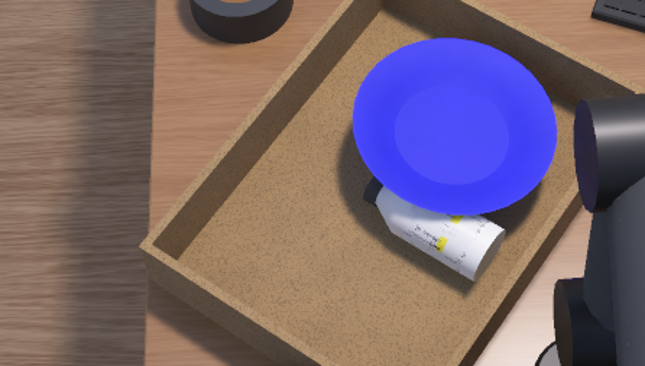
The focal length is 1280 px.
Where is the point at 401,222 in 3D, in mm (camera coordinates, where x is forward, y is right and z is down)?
(1196, 73, 36)

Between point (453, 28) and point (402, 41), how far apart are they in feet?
0.183

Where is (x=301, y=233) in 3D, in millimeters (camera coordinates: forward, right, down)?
(1243, -20, 49)

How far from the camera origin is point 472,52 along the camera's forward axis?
4.146ft

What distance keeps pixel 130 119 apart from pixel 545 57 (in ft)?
3.752

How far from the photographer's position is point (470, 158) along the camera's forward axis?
122.5 cm

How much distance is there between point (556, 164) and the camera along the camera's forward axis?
1.269m

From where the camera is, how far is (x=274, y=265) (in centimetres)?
122.8

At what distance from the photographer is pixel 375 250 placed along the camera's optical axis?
1231 mm

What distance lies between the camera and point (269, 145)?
4.231ft

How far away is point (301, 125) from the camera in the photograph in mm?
1302

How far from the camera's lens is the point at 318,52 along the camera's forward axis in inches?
50.25

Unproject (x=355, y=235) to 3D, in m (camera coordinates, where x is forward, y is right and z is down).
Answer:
(1.240, 0.031, 0.050)

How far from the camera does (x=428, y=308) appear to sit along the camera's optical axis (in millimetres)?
1201
